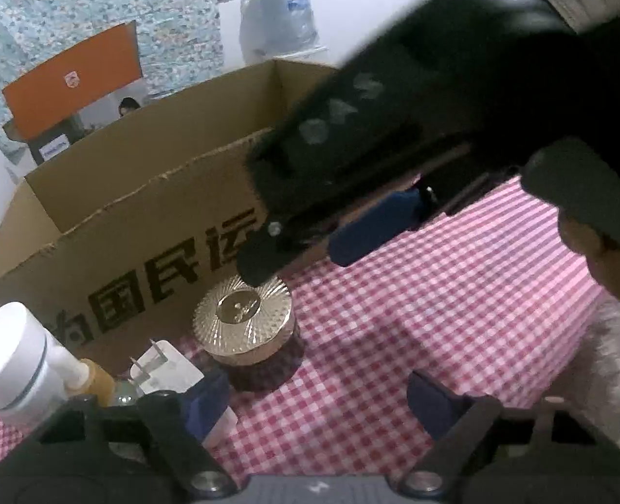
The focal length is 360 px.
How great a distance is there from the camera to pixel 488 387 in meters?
0.179

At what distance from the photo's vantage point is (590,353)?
0.207 metres

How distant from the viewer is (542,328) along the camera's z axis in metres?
0.200

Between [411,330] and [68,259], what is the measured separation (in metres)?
0.207

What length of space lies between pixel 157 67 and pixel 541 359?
1941 mm

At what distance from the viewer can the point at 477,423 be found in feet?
0.244

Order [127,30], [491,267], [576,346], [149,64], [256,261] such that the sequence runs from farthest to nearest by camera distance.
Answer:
[149,64] → [127,30] → [491,267] → [576,346] → [256,261]

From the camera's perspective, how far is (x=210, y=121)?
38.0 cm

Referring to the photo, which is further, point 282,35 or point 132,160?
point 282,35

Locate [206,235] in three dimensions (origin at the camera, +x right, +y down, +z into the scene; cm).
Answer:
(-6.0, -1.0, 20.5)

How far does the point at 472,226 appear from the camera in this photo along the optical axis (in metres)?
0.286

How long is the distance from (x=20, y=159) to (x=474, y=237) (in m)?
2.018

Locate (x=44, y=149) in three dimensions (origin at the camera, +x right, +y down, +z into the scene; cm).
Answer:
(-85.7, -35.8, 91.3)

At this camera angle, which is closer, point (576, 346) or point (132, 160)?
point (576, 346)

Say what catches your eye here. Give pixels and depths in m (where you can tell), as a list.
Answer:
- white plug adapter [166,372]
- gold ribbed lid [244,316]: 0.190 m
- small amber bottle [93,380]
- cardboard box [130,231]: 0.176 m
- white-capped bottle [8,353]

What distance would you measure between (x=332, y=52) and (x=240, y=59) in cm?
55.2

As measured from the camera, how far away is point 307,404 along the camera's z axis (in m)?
0.194

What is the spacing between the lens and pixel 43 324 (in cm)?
16.9
